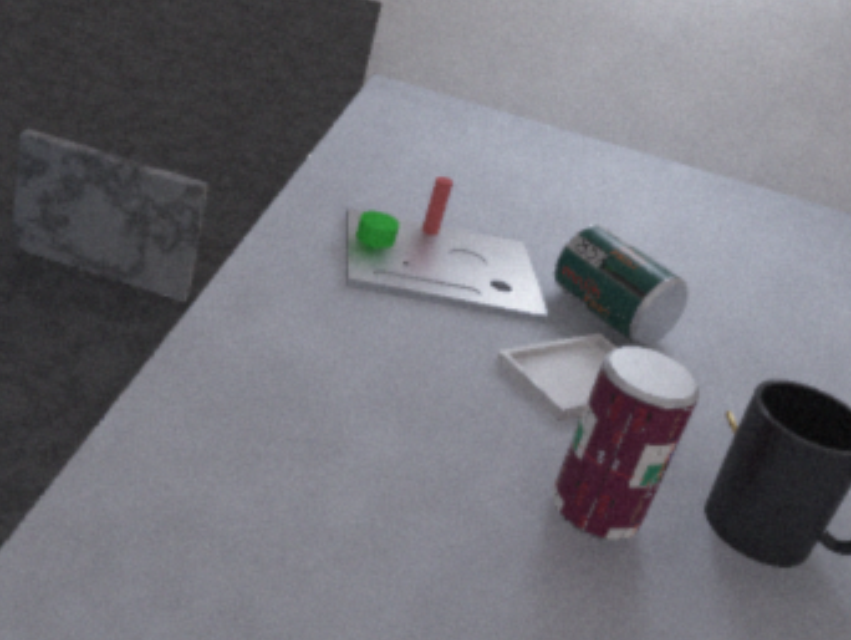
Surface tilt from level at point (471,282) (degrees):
1
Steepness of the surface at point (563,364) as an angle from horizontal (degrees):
1
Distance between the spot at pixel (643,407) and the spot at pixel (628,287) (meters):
0.298
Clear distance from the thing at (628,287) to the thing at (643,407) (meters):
0.210
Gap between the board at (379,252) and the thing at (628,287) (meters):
0.017
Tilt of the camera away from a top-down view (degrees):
61
